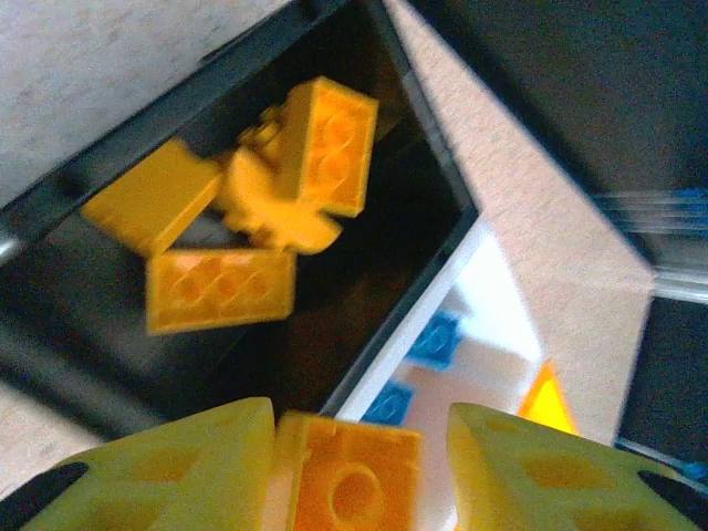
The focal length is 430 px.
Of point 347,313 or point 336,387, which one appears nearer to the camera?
point 336,387

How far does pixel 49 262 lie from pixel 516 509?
17.5 centimetres

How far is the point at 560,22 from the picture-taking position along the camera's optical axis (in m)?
0.263

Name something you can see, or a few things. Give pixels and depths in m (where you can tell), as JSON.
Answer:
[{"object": "black bin orange-yellow legos", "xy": [221, 289], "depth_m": 0.183}, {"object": "orange-yellow brick", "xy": [349, 481]}]

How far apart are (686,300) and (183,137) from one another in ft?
2.410

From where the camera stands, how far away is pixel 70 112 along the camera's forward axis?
0.163 meters

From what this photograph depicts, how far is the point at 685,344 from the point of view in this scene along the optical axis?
24.55 inches

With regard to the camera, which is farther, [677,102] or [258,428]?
[677,102]

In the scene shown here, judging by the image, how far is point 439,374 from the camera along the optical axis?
0.296 metres

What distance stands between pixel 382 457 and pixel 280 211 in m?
0.119

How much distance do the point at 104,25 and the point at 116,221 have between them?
3.10 inches

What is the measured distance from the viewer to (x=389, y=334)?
0.179 m

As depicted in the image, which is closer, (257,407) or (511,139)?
(257,407)

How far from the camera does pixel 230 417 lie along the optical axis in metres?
0.079

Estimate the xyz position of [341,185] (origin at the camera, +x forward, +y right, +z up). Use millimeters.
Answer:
(180, -5, 33)

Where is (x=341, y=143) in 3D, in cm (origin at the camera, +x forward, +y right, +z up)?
(17.7, -0.5, 5.0)

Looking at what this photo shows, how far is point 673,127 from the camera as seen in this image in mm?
329

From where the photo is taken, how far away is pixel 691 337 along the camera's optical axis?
62.1 centimetres
